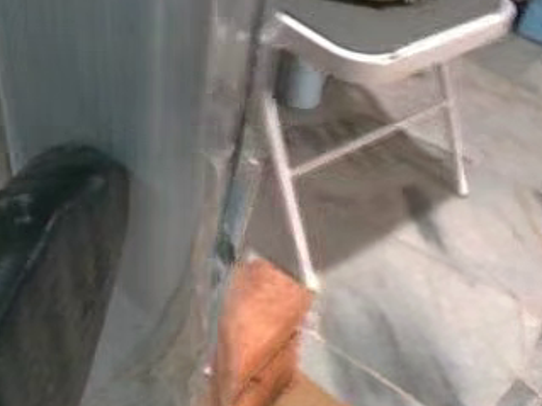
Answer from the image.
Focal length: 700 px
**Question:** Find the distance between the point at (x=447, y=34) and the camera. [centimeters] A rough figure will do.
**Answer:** ~98 cm

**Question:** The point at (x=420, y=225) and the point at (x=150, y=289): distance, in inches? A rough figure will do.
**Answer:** ~48 in

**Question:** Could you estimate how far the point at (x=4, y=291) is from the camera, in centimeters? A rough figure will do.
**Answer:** ~7 cm

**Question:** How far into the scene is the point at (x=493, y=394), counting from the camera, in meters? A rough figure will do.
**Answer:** ~1.05 m

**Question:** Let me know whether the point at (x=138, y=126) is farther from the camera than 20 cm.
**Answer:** No

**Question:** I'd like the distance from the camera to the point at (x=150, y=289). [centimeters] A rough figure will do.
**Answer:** ~12 cm

